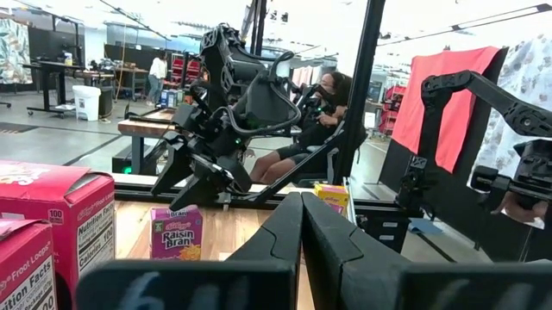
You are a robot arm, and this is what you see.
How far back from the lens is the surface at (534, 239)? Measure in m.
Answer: 1.99 m
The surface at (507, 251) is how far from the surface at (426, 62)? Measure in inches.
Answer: 88 in
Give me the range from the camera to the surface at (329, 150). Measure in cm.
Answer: 77 cm
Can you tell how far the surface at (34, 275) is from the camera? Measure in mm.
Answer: 103 mm
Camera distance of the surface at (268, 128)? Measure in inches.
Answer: 15 in
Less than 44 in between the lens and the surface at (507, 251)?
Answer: No
